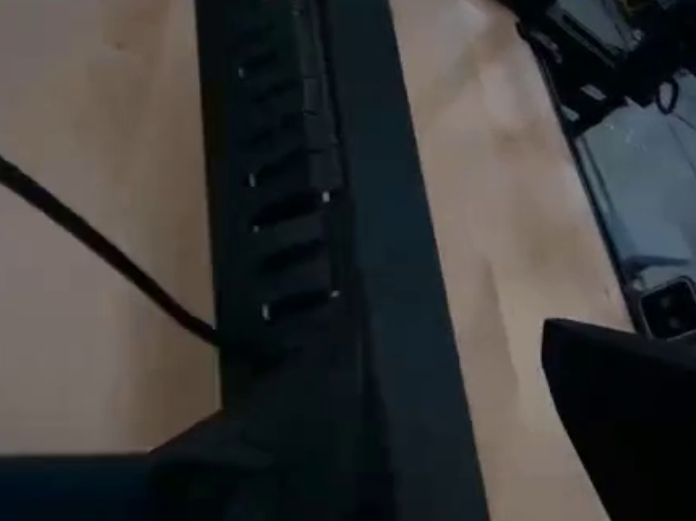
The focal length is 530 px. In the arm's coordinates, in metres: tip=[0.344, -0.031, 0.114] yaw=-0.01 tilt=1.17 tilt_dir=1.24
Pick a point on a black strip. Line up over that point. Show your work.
Black strip: at (52, 210)
Spot straight below the gripper: (244, 482)
Gap right in the picture ~ -0.091 m
Gap up in the picture ~ 0.074 m
Picture right, in the arm's axes = (cos(yaw), sin(yaw)) = (cos(-0.01), sin(-0.01)) = (1.000, -0.010)
Picture up, in the arm's axes = (-sin(yaw), cos(yaw)) = (0.010, 1.000)
Move = gap right * picture right + gap up * picture up = -0.091 * (1.000, -0.010) + 0.074 * (0.010, 1.000) = (-0.090, 0.075) m
New position = tip + move = (0.344, -0.031) + (-0.090, 0.075) = (0.254, 0.044) m
Length of the move = sqrt((-0.090)**2 + 0.075**2) = 0.117 m
Lined up before the move (within 0.02 m)? 0.117 >= 0.02, so no
